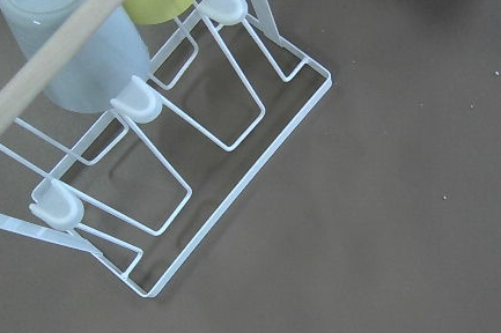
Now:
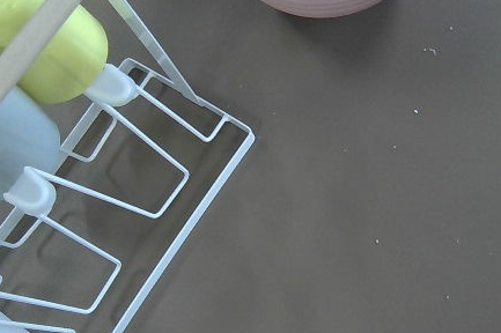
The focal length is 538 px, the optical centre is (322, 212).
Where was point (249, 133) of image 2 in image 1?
[327, 78]
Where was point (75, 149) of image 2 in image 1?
[156, 74]
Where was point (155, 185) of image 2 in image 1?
[229, 120]
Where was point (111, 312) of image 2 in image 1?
[177, 238]
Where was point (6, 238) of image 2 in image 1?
[82, 154]
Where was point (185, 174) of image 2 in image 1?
[262, 110]
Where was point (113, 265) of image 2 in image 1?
[184, 191]
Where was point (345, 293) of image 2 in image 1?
[407, 244]
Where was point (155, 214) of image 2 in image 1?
[229, 147]
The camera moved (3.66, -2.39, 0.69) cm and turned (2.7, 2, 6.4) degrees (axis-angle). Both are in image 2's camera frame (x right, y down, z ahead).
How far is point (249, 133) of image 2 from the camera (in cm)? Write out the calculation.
Match in image 1: (327, 78)
Lens distortion: small
Without the rotation = (327, 78) rotated by (-2.7, -2, -6.4) degrees = (295, 106)
Disparity in x = 295 - 249 = 46 px
Pixels from centre = 295 - 322 = -27 px
Depth = (focal length * move right - pixels from centre * move ahead) / disparity = (538 * 3.66 - (-27) * 0.69) / 46 = (1969.08 - (-18.63)) / 46 = 1987.71 / 46 = 43.2 cm
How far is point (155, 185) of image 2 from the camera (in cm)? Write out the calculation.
Match in image 1: (229, 120)
Lens distortion: small
Without the rotation = (229, 120) rotated by (-2.7, -2, -6.4) degrees = (202, 157)
Disparity in x = 202 - 155 = 47 px
Pixels from centre = 202 - 322 = -120 px
Depth = (focal length * move right - pixels from centre * move ahead) / disparity = (538 * 3.66 - (-120) * 0.69) / 47 = (1969.08 - (-82.8)) / 47 = 2051.88 / 47 = 43.7 cm
